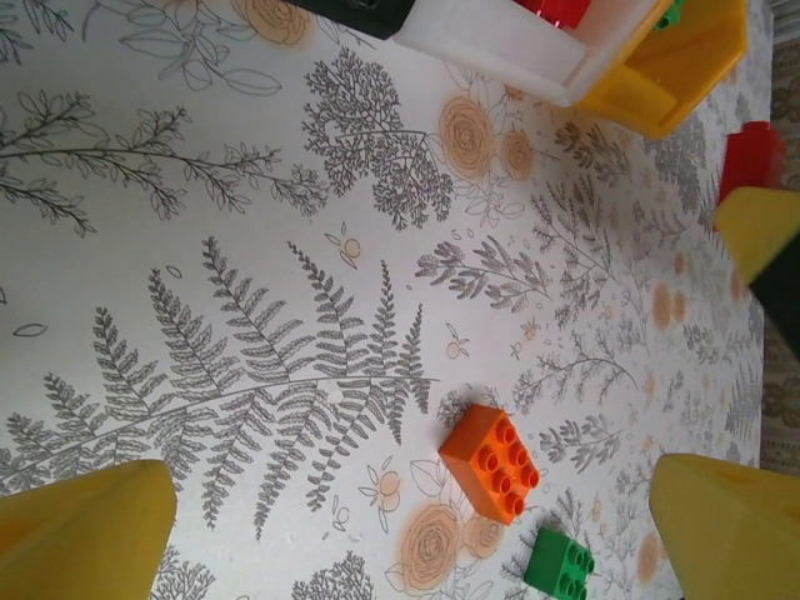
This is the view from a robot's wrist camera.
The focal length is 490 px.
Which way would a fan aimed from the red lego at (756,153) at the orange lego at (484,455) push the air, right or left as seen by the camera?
left
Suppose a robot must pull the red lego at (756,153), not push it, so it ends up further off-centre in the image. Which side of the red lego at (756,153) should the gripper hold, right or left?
right
